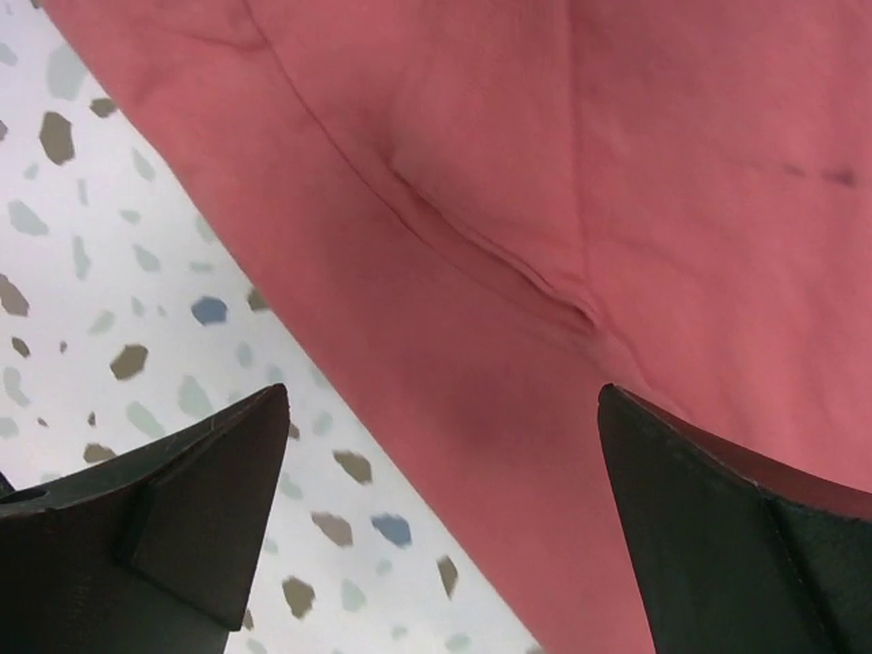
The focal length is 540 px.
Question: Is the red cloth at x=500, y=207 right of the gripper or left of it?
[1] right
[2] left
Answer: [1] right

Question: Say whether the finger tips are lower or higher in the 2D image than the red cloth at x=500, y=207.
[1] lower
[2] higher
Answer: [1] lower

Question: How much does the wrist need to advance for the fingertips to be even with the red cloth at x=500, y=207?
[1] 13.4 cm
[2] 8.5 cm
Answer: [2] 8.5 cm

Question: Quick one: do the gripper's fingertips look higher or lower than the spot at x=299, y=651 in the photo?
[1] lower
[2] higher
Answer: [2] higher

